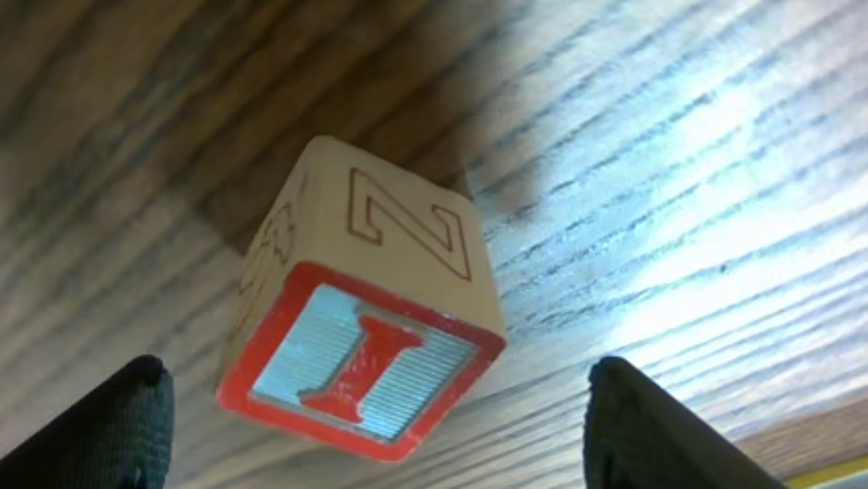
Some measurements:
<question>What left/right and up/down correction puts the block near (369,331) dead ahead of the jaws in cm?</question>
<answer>0.1 centimetres to the right, 1.7 centimetres up</answer>
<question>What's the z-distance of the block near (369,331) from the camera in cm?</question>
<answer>approximately 8.2 centimetres</answer>
